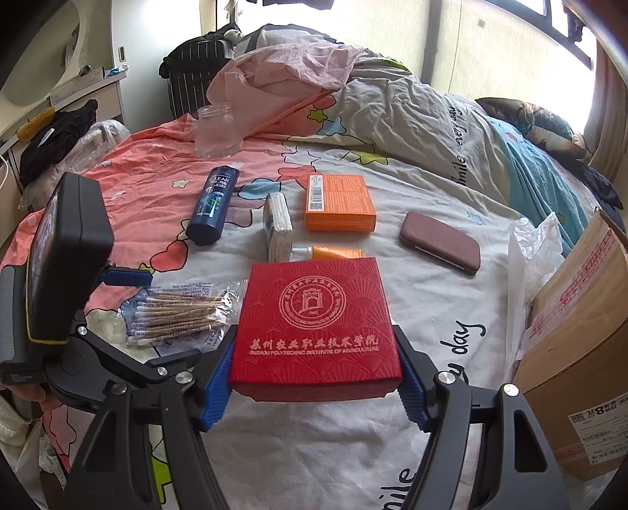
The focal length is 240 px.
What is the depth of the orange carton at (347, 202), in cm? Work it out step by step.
Real size: about 7.3 cm
Edge pixels: (306, 201), (372, 203)
Apparent size = sqrt((372 - 306)^2 + (203 - 201)^2) = 66 px
Depth = focal length * real size / apparent size = 240 * 7.3 / 66 = 26.5 cm
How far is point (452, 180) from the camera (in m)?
0.360
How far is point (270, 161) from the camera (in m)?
0.373
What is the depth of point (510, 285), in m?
0.204
